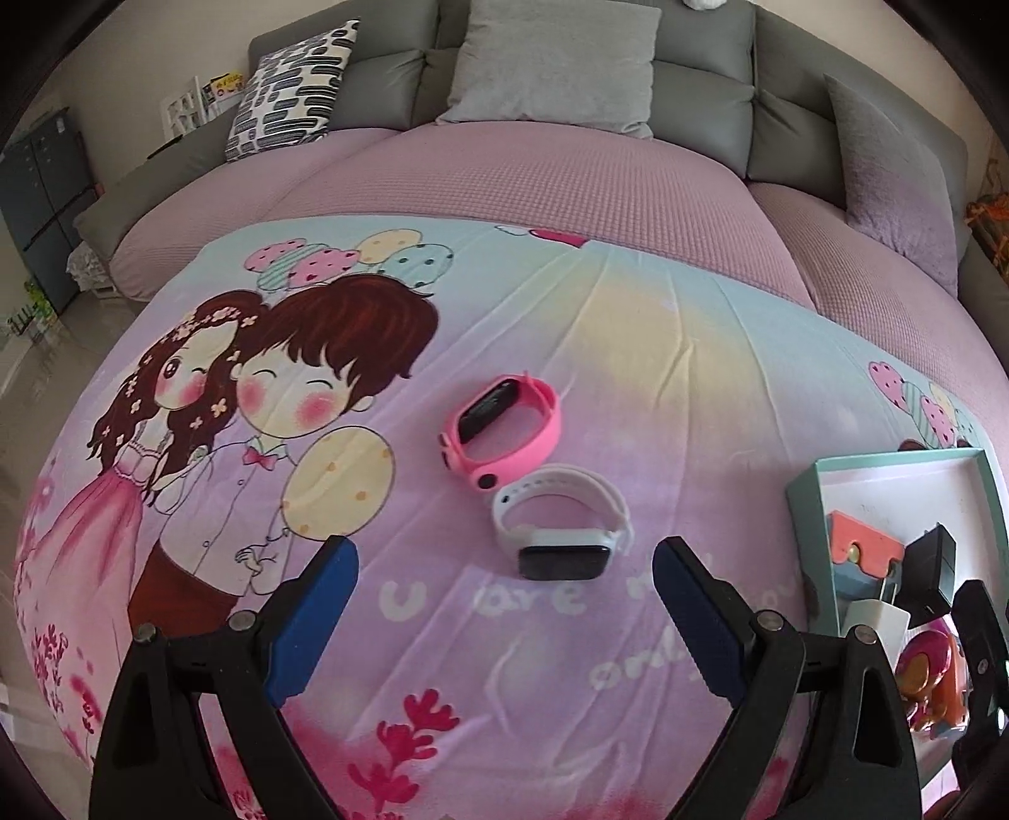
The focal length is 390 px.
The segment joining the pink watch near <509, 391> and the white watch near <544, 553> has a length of 3.4 in.
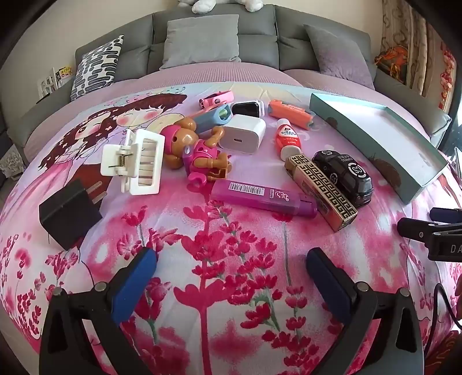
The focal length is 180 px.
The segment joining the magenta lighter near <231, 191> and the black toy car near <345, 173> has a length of 3.8 in.
